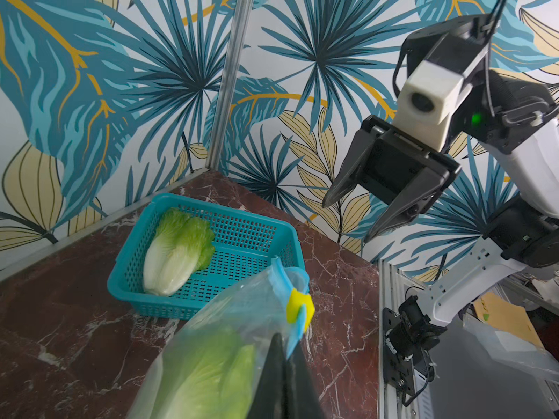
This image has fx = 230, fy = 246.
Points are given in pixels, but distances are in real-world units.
- point <503, 211>–point <214, 205> distance: 58.6 cm
- point <205, 265>–point <362, 66> distance: 64.5 cm
- point <40, 176>–point <220, 221> distance: 33.9 cm
- farther from lens, point <116, 396> or point <40, 176>: point <40, 176>
- point <362, 66> camera distance: 64.1 cm
- depth of point <214, 205>: 58.8 cm
